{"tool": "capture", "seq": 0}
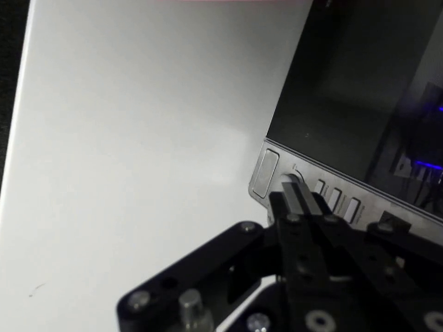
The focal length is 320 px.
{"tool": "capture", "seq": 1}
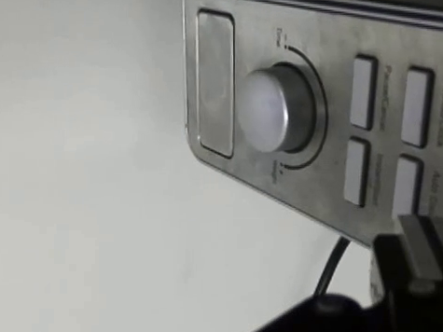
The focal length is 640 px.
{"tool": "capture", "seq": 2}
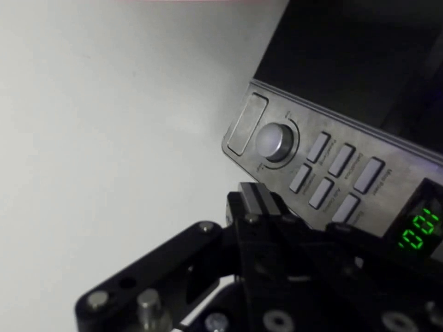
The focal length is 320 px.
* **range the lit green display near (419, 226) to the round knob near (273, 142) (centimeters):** 11.5
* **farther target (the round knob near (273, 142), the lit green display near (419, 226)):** round knob
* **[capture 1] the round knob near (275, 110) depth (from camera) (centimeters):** 22.1
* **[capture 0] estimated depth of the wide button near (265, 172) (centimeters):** 39.3
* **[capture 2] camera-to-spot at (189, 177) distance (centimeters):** 35.7
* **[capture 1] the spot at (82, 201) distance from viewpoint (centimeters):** 29.8
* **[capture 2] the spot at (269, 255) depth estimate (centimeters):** 9.8
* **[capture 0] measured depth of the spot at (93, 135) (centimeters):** 32.0
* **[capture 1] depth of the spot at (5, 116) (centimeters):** 26.8
